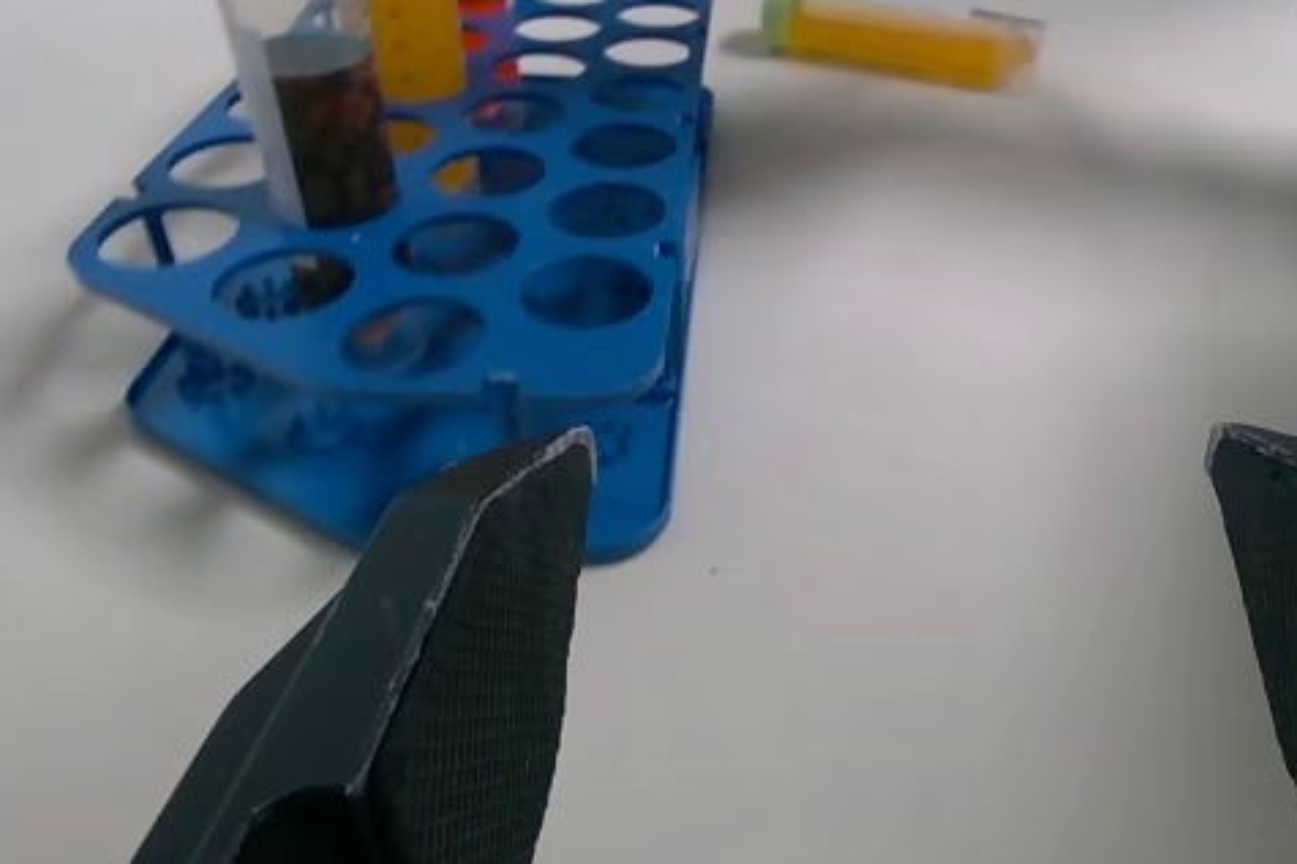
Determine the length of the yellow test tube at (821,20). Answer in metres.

0.118

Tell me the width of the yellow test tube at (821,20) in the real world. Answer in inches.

1.2

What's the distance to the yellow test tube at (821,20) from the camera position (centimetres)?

46.1

